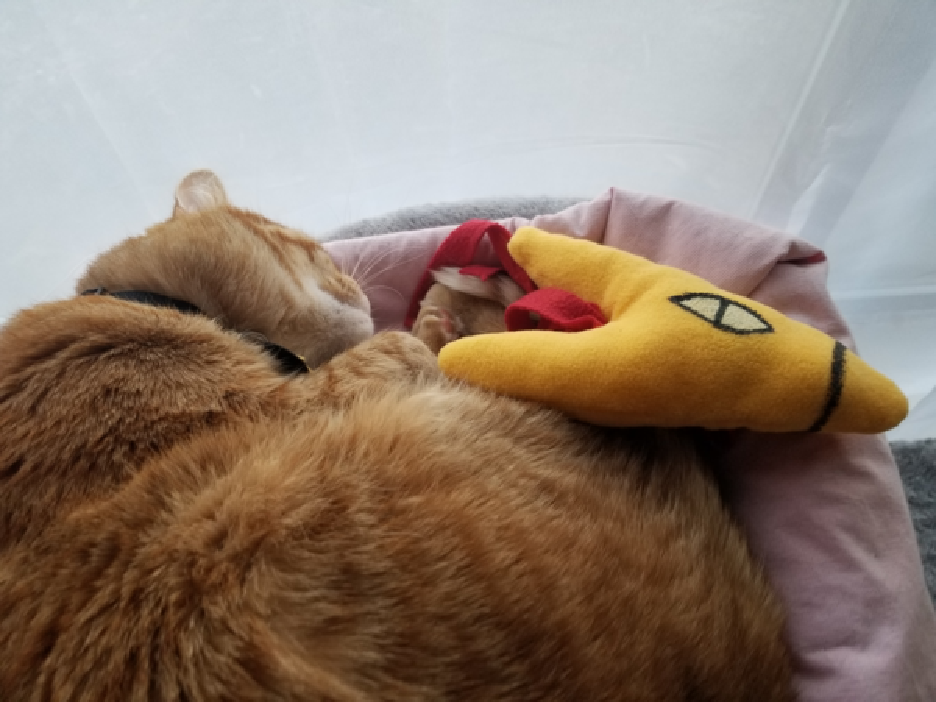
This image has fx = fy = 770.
Input: Sanity check: how long is the yellow plush toy really?
Output: 18.5 cm.
Input: Estimate the camera's range to the yellow plush toy.
Output: 30.0 cm.
